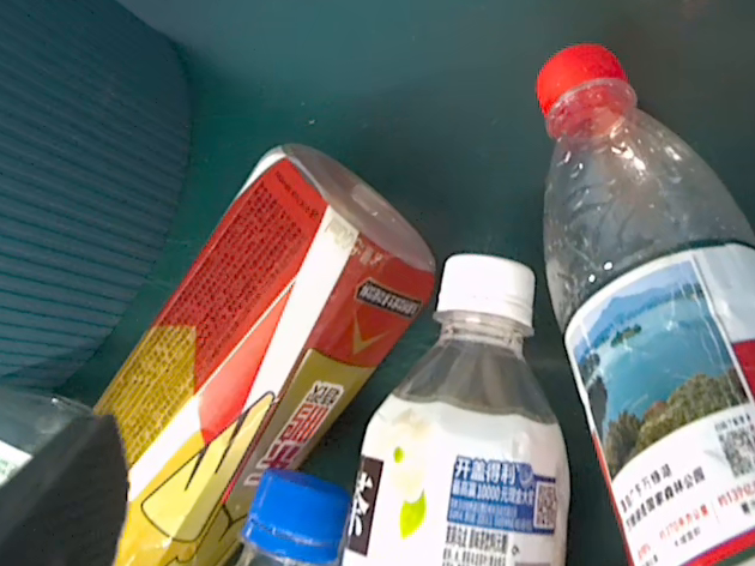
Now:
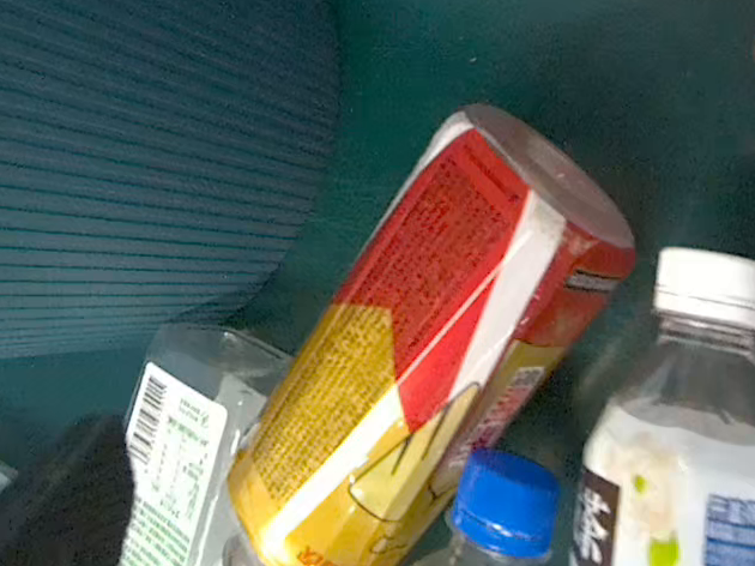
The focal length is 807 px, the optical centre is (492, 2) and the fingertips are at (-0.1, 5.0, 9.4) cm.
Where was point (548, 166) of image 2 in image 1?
[363, 203]
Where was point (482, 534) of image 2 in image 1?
[270, 540]
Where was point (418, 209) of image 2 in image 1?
[230, 233]
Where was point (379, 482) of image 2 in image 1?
[172, 497]
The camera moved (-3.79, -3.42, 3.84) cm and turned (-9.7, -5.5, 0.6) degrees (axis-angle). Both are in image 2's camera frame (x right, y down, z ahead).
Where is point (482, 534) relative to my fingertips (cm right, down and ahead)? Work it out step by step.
In image 1: (270, 540)
Lens distortion: small
Without the rotation = (270, 540) rotated by (9.7, 5.5, -0.6) degrees = (372, 355)
Disparity in y = 355 - 534 = -179 px
Pixels from centre = 355 - 2 = 353 px
Depth = (focal length * move down - pixels from centre * move ahead) / disparity = (807 * (-3.42) - 353 * 3.84) / (-179) = (-2759.94 - 1355.52) / (-179) = -4115.46 / (-179) = 23.0 cm
Right of the camera ≈ -0.3 cm
Down from the camera ≈ 14.2 cm
Offset = (right, down, depth) - fingertips = (-0.3, 14.2, 23.0) - (-0.1, 5.0, 9.4) = (-0.2, 9.2, 13.6) cm
Between the fingers? no
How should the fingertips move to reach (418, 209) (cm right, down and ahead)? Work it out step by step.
In image 1: (230, 233)
Lens distortion: small
Without the rotation = (230, 233) rotated by (9.7, 5.5, -0.6) degrees = (322, 89)
Disparity in y = 89 - 209 = -120 px
Pixels from centre = 89 - 2 = 87 px
Depth = (focal length * move down - pixels from centre * move ahead) / disparity = (807 * (-3.42) - 87 * 3.84) / (-120) = (-2759.94 - 334.08) / (-120) = -3094.02 / (-120) = 25.8 cm
Right of the camera ≈ -2.4 cm
Down from the camera ≈ 6.2 cm
Offset = (right, down, depth) - fingertips = (-2.4, 6.2, 25.8) - (-0.1, 5.0, 9.4) = (-2.3, 1.2, 16.4) cm
Between the fingers? no
